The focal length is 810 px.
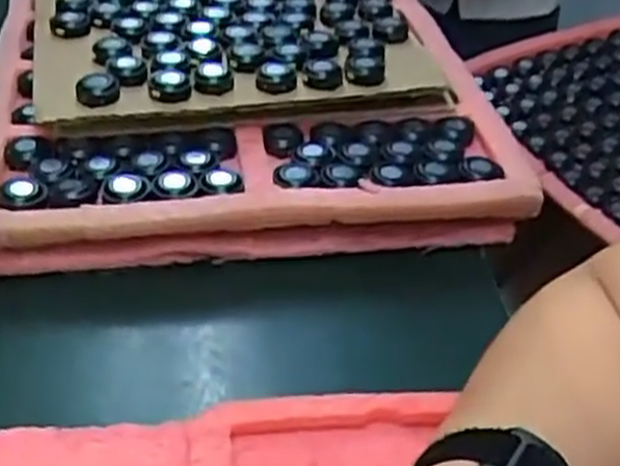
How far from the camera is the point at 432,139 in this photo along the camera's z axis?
1.945 ft

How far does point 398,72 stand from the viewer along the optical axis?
1.999 feet

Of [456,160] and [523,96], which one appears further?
[523,96]

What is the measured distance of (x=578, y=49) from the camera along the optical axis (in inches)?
38.83

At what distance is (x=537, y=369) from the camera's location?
39.3 centimetres

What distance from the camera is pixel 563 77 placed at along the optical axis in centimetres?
95.2

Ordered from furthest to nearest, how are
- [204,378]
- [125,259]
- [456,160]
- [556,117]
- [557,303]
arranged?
[556,117], [456,160], [125,259], [204,378], [557,303]

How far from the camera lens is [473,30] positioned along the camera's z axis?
3.832ft

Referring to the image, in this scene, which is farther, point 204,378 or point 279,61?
point 279,61

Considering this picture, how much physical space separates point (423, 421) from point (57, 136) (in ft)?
1.044

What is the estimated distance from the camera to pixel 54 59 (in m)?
0.605

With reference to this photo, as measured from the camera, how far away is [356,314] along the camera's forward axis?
1.782ft

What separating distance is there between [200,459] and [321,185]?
0.702 feet

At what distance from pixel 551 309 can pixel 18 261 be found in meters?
0.321

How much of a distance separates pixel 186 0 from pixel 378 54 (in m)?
0.178

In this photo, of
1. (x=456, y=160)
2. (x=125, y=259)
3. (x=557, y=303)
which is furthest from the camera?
(x=456, y=160)

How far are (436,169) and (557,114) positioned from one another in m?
0.392

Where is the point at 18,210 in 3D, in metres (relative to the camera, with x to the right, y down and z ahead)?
(-0.183, -0.014, 0.503)

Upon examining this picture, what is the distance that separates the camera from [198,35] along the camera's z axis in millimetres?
617

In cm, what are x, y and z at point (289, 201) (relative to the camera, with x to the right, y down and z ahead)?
(-1.3, -2.0, 52.1)

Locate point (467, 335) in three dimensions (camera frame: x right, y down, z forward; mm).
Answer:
(108, 70, 569)

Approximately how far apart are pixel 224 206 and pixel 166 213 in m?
0.037
